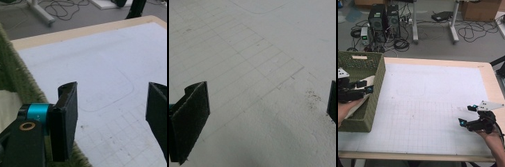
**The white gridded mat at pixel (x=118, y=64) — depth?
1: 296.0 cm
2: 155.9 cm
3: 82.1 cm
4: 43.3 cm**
4: 43.3 cm

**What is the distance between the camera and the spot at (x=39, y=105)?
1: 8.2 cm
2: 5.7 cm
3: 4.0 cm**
1: 8.2 cm

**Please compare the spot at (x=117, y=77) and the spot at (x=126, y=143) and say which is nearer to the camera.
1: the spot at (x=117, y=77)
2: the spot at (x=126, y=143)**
2: the spot at (x=126, y=143)

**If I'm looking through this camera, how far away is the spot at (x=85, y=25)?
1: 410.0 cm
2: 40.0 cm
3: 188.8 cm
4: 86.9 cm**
3: 188.8 cm

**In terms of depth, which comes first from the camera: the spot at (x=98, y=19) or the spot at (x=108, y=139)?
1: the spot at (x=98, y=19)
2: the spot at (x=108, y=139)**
2: the spot at (x=108, y=139)

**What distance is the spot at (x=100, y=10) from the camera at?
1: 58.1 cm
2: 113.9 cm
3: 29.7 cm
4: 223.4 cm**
4: 223.4 cm

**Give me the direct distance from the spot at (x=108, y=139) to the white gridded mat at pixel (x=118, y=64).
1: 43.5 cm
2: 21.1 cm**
2: 21.1 cm

